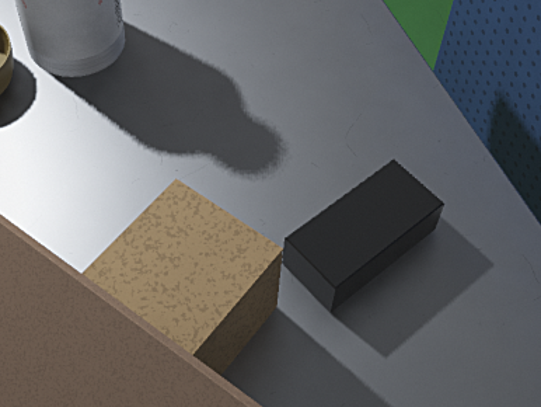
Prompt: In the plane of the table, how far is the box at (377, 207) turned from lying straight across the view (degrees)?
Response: 41

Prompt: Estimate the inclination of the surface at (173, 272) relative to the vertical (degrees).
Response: 90

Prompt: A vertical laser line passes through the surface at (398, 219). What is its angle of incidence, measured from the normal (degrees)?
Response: 0

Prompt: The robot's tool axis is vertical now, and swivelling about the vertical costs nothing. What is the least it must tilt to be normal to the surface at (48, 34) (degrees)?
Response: 90

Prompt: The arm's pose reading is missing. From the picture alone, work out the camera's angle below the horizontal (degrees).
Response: 57

